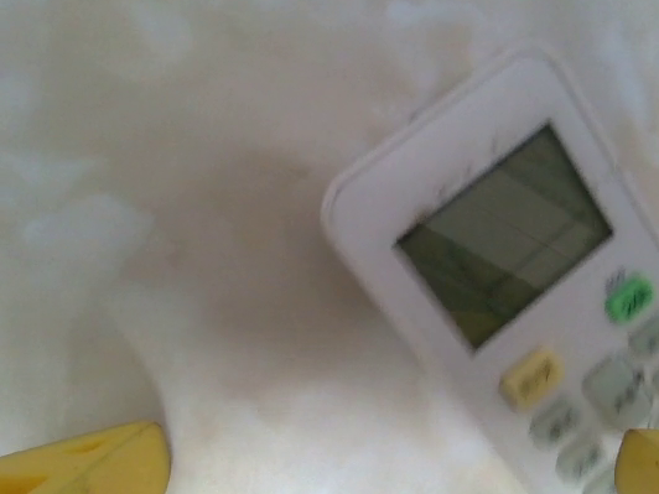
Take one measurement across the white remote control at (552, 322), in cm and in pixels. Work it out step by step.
Actual size: about 5.9 cm
Edge pixels: (458, 390), (658, 247)
Size in the image = sqrt((658 - 458)^2 + (390 - 247)^2) = 246 px
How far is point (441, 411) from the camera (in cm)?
10.8
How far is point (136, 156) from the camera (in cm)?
8.9
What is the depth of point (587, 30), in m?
0.106
